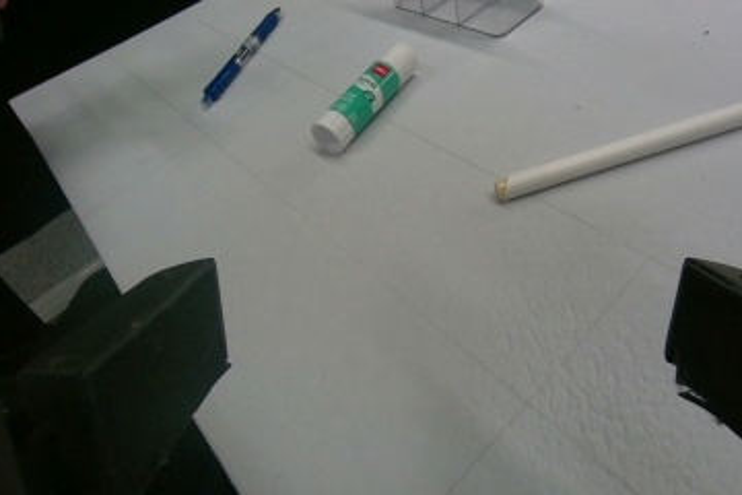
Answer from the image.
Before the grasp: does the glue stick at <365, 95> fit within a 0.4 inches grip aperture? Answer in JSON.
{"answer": false}

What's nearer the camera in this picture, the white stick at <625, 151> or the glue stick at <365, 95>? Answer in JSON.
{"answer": "white stick"}

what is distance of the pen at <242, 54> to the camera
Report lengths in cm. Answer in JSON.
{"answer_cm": 39.9}

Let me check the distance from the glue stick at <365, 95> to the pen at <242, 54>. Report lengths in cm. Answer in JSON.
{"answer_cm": 17.1}

